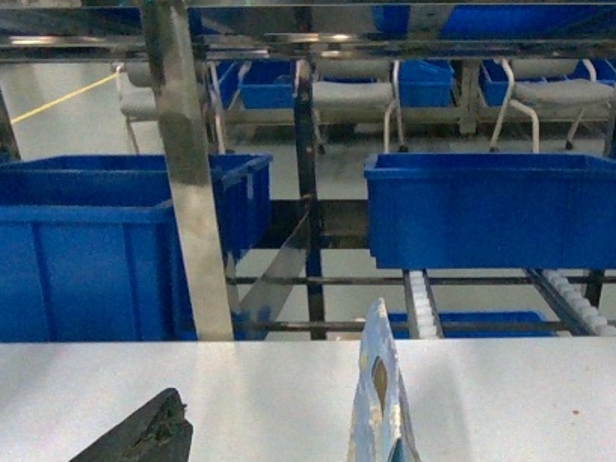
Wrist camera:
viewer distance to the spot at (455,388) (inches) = 20.6
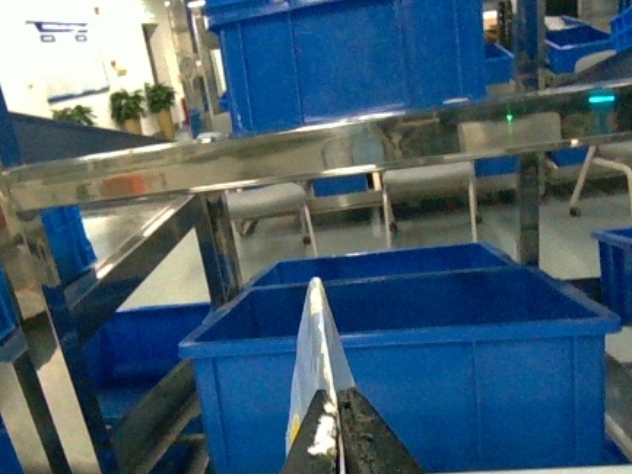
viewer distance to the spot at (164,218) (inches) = 44.0
